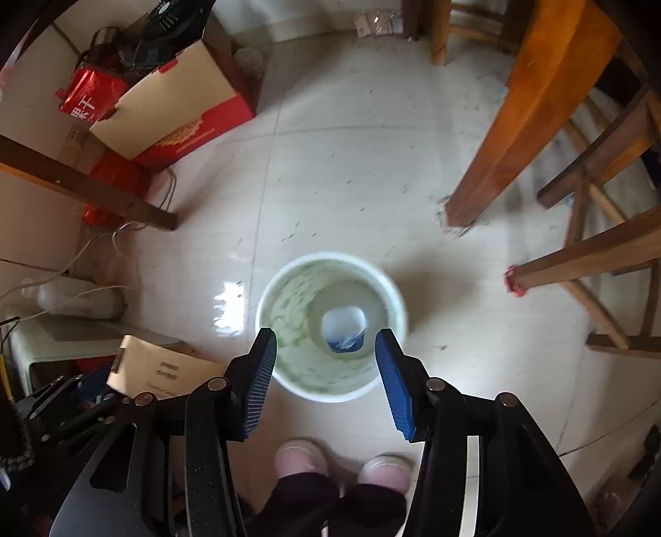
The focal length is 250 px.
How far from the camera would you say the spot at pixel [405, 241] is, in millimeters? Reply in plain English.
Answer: Measured from the camera, the spot at pixel [405, 241] is 445 mm away.
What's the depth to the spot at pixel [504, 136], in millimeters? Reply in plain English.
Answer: Seen from the camera, the spot at pixel [504, 136] lies at a depth of 173 mm.
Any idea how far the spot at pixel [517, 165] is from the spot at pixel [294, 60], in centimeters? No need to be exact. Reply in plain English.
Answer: In the real scene, the spot at pixel [517, 165] and the spot at pixel [294, 60] are separated by 70 cm, point to point.
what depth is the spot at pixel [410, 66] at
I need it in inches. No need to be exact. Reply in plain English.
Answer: The spot at pixel [410, 66] is at a depth of 19 in.
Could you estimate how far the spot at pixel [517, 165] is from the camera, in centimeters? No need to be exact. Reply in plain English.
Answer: From where the picture was taken, the spot at pixel [517, 165] is about 20 cm away.
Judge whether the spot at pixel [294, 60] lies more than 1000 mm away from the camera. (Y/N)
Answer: N
